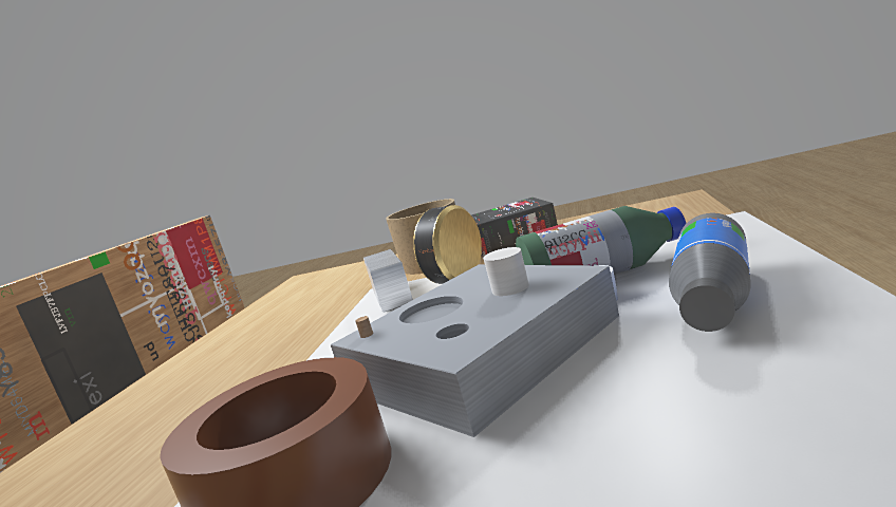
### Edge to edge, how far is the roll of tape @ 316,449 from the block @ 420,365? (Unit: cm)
2.0

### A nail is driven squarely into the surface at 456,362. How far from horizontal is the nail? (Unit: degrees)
90

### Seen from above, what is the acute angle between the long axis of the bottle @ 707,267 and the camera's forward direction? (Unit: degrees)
30

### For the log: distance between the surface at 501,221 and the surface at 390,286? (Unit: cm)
18.1

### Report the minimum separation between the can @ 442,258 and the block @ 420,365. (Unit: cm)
7.1

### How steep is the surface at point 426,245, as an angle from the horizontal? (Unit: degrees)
72

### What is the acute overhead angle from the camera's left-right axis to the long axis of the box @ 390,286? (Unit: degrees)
76

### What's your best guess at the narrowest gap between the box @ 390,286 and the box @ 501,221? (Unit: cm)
10.8

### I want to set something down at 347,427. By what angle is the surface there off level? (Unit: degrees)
90

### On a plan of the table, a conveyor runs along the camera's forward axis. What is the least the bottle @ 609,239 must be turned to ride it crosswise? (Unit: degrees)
8

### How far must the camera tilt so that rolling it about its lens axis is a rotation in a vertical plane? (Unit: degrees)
13

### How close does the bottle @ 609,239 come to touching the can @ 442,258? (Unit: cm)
8.4

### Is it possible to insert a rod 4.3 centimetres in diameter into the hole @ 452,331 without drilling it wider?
No.

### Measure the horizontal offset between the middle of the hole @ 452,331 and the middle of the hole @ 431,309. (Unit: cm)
5.7

